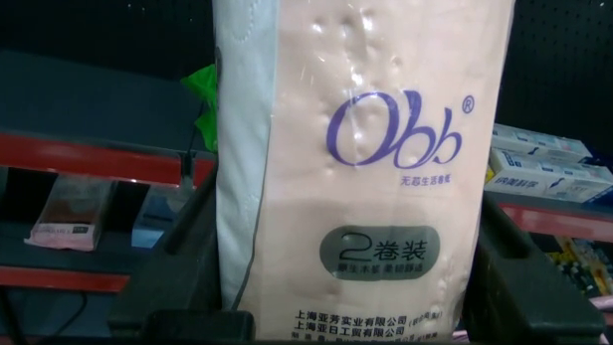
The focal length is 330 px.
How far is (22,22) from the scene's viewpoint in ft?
1.494

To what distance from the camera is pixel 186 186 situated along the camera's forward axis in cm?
39.5

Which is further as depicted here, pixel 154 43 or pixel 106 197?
pixel 106 197

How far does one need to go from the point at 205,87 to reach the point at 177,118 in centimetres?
13.3

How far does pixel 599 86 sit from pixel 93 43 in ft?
3.055

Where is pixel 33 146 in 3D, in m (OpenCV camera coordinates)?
(-0.294, -0.028, 0.350)

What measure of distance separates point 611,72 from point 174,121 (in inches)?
32.21

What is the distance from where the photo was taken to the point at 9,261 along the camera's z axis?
64.6cm

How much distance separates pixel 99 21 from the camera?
49.2 centimetres

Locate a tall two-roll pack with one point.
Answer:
[363,161]

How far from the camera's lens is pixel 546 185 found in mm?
451

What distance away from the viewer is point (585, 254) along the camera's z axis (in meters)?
0.963

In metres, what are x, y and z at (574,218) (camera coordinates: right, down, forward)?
(0.393, 0.067, 0.476)

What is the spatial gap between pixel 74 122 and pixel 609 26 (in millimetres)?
863

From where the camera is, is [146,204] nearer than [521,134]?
No

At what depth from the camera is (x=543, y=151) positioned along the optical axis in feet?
1.545

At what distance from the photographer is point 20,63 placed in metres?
0.429

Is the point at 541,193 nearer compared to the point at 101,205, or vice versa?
the point at 541,193
